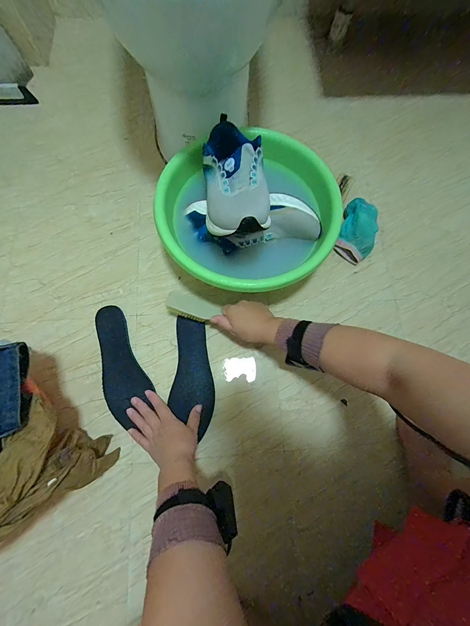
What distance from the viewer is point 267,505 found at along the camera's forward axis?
47.8 centimetres

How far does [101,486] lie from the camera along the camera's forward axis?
494mm

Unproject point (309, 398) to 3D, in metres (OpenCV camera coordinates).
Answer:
(0.156, 0.179, 0.553)

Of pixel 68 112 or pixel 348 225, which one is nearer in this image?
pixel 348 225

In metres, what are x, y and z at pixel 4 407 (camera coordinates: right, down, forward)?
(-0.324, 0.133, 0.370)

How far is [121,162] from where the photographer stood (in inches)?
27.28

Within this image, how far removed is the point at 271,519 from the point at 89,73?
3.861 ft

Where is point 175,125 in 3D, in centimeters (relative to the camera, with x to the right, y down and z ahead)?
(-13.8, -43.7, 61.3)

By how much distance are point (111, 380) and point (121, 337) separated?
91mm

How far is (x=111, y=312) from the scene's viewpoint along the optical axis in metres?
0.58

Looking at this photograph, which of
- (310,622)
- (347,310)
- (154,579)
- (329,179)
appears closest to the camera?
(154,579)

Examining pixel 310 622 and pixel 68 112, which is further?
pixel 68 112

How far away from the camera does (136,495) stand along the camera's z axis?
0.50 metres

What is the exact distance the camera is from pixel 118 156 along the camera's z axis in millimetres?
699

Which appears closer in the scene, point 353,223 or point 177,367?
point 177,367

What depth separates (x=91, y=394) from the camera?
0.53 metres

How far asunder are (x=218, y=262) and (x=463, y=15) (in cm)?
74.5

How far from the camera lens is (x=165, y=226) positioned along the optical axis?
503 mm

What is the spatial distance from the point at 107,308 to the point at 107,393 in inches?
7.17

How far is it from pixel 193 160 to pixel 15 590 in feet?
2.77

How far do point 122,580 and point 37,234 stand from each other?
73.5cm

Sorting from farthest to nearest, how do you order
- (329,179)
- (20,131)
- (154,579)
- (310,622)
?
(20,131), (329,179), (310,622), (154,579)

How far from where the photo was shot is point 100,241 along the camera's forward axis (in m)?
0.63
